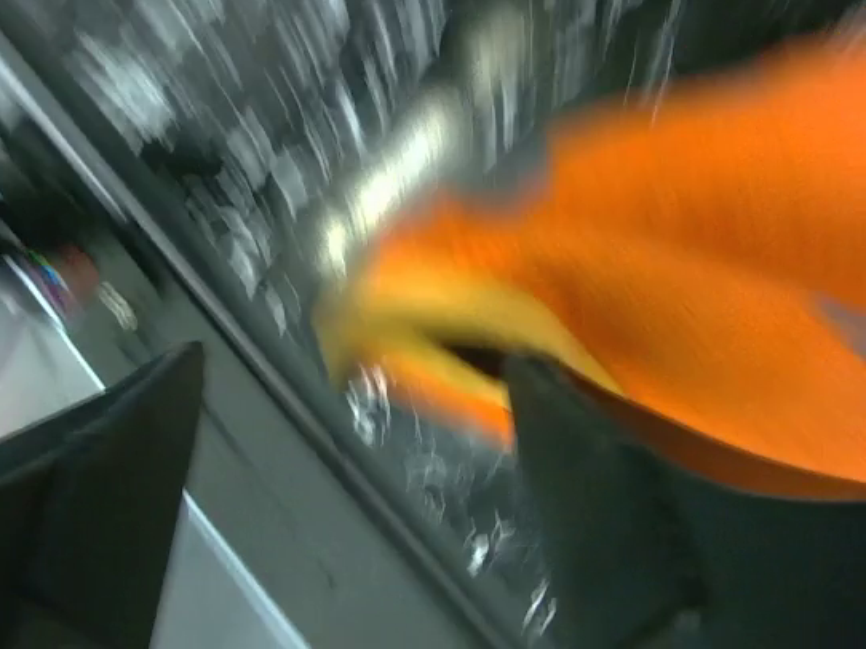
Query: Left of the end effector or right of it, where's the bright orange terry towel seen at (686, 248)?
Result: Right
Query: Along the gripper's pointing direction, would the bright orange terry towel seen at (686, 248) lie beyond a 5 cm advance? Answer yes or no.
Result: Yes
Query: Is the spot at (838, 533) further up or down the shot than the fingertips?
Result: Down
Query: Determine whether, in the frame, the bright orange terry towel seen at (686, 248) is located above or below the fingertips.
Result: Above
